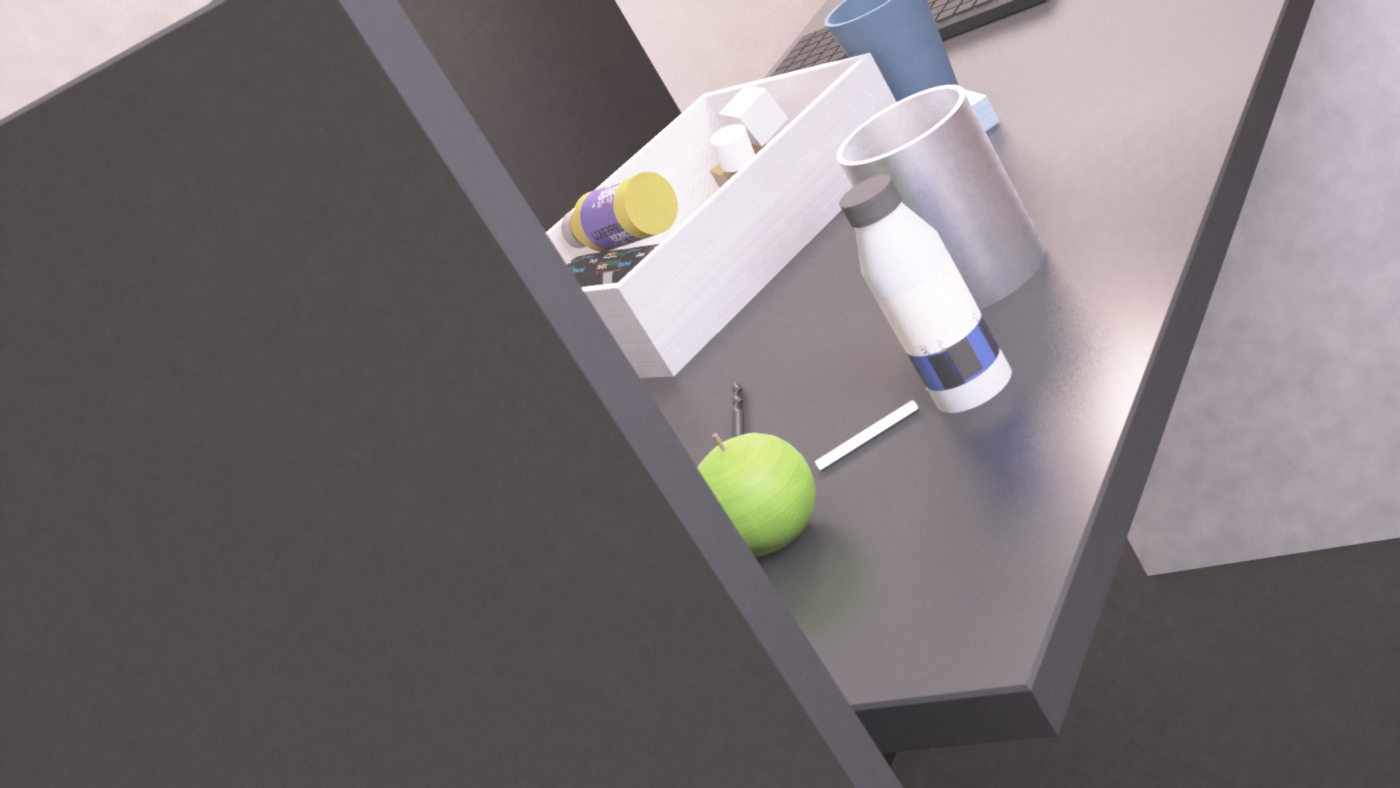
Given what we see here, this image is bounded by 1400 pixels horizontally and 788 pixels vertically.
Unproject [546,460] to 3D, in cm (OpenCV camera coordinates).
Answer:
(-4.8, 2.1, 55.4)

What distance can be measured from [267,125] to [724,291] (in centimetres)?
72.5

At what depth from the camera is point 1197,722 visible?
76.22 inches

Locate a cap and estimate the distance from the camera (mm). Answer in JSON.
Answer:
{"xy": [732, 148], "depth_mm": 1333}

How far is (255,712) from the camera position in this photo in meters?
0.720

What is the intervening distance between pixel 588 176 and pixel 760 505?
1098 mm

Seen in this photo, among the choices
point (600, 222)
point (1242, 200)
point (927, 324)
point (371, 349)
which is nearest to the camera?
point (371, 349)

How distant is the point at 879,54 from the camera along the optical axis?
132.5 cm

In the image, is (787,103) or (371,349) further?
(787,103)

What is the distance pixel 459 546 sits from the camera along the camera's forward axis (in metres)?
0.599

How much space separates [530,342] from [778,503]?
1.244ft

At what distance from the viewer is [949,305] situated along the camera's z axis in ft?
3.003

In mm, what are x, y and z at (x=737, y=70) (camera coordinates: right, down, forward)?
(66, -568, 3084)

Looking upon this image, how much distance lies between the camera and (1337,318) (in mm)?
1880

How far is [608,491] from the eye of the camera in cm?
55.1

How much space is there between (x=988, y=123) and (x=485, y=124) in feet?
2.289

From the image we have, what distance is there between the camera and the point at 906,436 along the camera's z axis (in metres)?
0.950

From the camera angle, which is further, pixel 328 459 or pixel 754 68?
pixel 754 68
